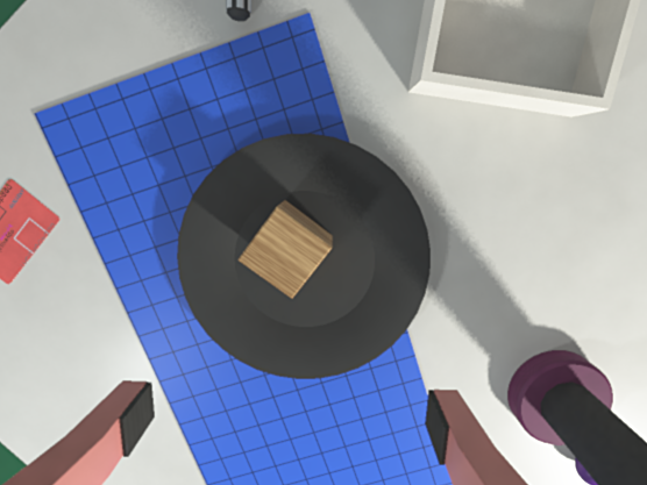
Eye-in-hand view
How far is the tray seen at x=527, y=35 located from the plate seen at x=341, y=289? 26 centimetres
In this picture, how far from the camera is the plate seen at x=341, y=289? 35 centimetres
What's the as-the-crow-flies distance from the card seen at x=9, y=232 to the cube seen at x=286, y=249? 26 centimetres
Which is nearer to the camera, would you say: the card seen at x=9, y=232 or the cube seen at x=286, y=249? the cube
